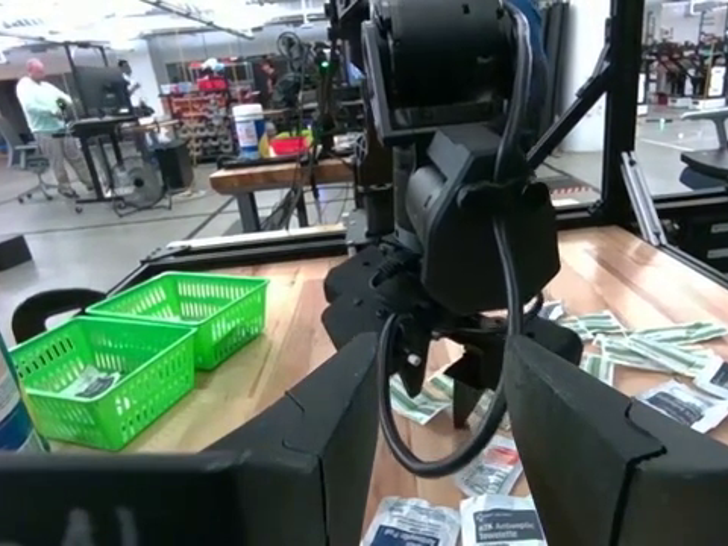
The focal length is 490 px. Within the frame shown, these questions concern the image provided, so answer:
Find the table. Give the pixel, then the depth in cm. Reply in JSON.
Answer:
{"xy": [442, 442], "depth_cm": 35.0}

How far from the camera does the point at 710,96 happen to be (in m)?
4.03

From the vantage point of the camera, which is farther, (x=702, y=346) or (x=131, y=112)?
(x=131, y=112)

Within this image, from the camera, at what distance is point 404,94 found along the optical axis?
0.815 feet

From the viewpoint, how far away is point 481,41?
240 mm

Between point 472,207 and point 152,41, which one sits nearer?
point 472,207

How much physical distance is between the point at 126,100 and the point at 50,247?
1503 mm

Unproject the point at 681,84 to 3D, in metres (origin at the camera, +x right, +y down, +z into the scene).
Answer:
(2.806, -1.671, 4.099)

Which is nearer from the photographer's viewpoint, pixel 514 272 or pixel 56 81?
pixel 514 272

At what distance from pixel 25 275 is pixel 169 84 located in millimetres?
2100

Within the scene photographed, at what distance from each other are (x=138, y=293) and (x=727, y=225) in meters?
0.86

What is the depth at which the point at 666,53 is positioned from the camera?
13.402ft

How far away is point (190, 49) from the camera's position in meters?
4.57

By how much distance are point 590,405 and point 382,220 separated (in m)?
0.69

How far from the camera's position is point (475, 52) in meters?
0.24

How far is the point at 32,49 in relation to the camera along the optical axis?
15.253 feet

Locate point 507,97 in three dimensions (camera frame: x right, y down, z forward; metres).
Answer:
(0.077, -0.093, 0.257)

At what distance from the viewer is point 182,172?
4.96 metres
